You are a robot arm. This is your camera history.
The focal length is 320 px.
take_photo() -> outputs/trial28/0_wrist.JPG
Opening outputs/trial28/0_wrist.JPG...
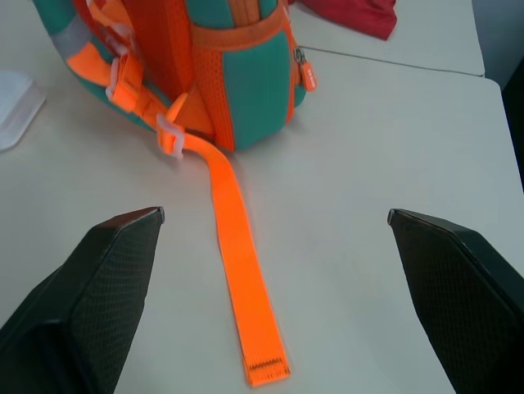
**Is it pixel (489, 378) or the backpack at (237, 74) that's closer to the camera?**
pixel (489, 378)

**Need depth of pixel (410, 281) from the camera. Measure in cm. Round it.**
9

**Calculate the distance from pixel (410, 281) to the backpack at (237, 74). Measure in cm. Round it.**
16

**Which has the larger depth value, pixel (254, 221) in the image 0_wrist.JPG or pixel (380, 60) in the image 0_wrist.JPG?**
pixel (380, 60) in the image 0_wrist.JPG

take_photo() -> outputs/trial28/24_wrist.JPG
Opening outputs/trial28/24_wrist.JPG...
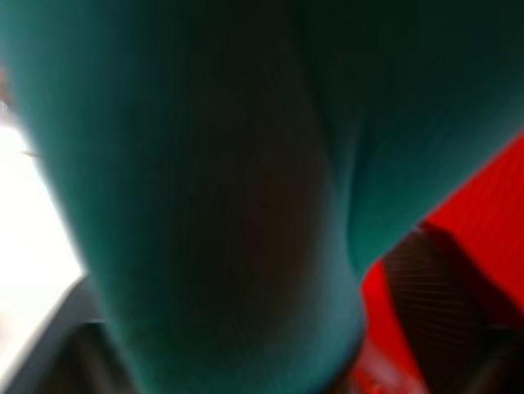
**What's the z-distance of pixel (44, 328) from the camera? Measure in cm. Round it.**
6

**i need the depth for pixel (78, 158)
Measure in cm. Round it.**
5

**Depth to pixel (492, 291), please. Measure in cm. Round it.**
6

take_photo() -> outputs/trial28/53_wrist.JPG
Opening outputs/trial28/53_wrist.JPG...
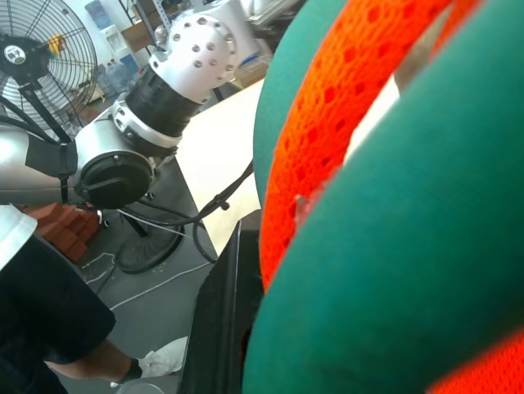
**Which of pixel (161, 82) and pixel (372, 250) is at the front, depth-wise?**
pixel (372, 250)

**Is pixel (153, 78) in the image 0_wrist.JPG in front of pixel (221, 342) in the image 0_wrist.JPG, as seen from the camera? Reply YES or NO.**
NO

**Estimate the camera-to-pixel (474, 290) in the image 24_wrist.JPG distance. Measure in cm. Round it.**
6

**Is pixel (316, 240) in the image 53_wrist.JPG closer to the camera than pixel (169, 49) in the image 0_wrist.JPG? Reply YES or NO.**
YES

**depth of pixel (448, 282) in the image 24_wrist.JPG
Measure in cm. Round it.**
7

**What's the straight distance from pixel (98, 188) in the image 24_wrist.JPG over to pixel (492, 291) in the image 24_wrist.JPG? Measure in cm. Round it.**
8

